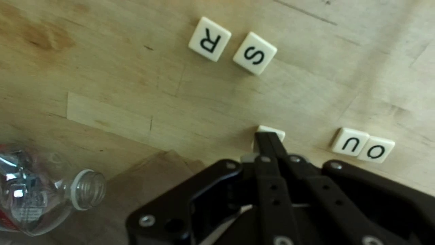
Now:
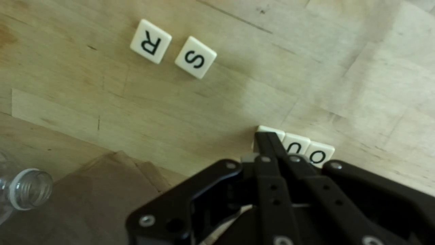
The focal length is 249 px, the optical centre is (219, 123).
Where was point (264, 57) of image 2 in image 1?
[325, 50]
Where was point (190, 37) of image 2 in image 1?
[250, 33]
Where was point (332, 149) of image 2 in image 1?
[392, 143]
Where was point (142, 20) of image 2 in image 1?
[203, 18]
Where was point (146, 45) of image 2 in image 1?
[205, 43]
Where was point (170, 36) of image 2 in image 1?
[229, 33]
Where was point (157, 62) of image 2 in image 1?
[215, 59]
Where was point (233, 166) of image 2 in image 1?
on the gripper
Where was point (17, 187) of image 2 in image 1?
[77, 188]
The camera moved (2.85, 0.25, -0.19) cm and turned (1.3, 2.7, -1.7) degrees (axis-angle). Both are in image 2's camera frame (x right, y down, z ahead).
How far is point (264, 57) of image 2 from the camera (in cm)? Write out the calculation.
In image 1: (325, 50)
Lens distortion: small
Without the rotation = (325, 50) rotated by (-1.3, -2.7, 1.7) degrees = (313, 60)
Shift in x = 313 - 264 = 49 px
Pixels from centre = 313 - 219 = 94 px
Depth = (focal length * move right - pixels from centre * move ahead) / shift = (249 * 2.85 - 94 * (-0.19)) / 49 = (709.65 - (-17.86)) / 49 = 727.51 / 49 = 14.8 cm
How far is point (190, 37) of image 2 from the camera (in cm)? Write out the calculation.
In image 1: (250, 33)
Lens distortion: small
Without the rotation = (250, 33) rotated by (-1.3, -2.7, 1.7) degrees = (240, 41)
Shift in x = 240 - 190 = 50 px
Pixels from centre = 240 - 219 = 21 px
Depth = (focal length * move right - pixels from centre * move ahead) / shift = (249 * 2.85 - 21 * (-0.19)) / 50 = (709.65 - (-3.99)) / 50 = 713.64 / 50 = 14.3 cm
